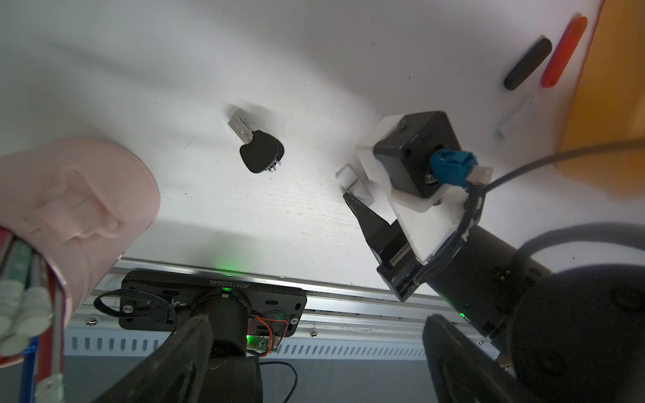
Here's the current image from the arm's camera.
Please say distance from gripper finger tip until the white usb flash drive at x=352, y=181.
Around 173mm.

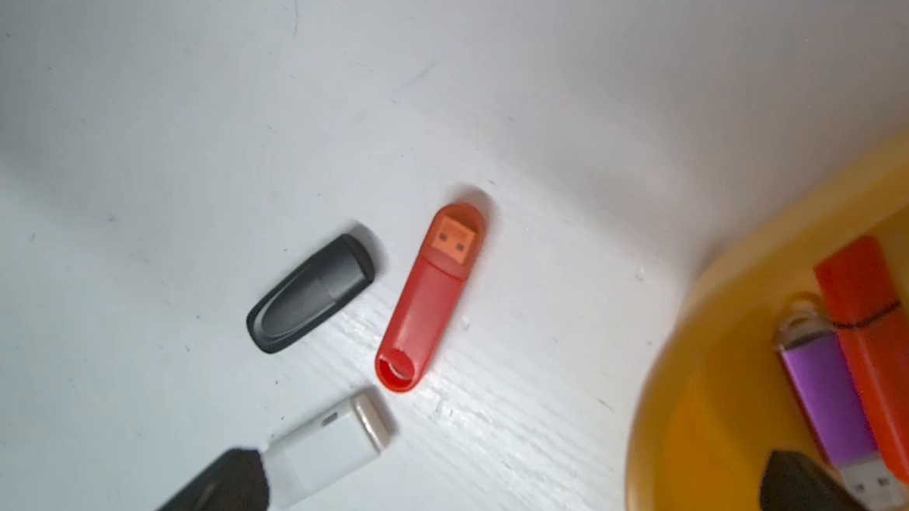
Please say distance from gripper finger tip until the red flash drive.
Around 74mm.

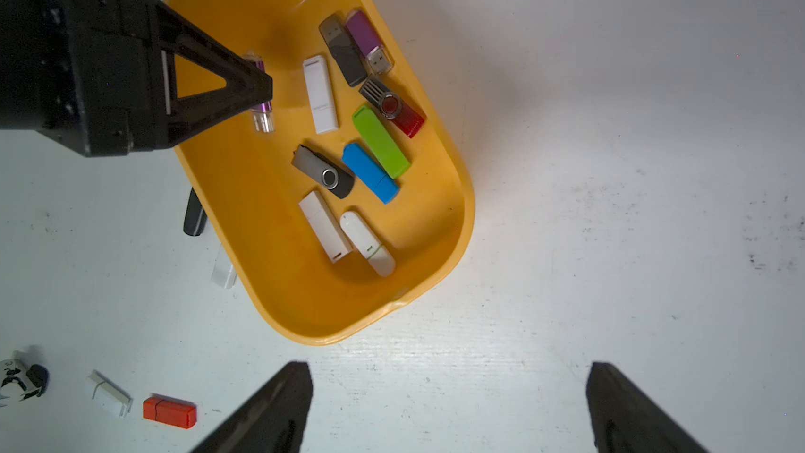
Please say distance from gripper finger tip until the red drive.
Around 349mm.

